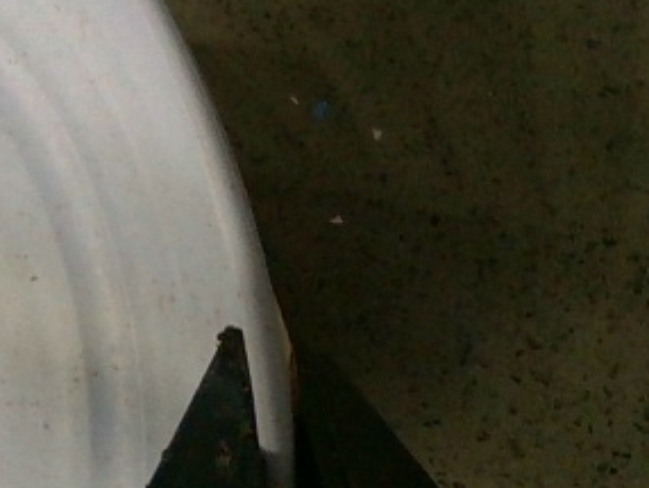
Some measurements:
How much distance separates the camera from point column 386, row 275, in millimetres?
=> Close to 231 mm.
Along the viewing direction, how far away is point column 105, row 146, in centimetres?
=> Roughly 11.9 cm from the viewpoint.
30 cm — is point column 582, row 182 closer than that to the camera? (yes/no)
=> Yes
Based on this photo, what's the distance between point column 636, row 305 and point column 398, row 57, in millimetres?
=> Estimated: 83 mm.
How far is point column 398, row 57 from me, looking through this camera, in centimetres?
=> It's roughly 24.1 cm from the lens.
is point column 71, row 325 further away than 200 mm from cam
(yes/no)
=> No
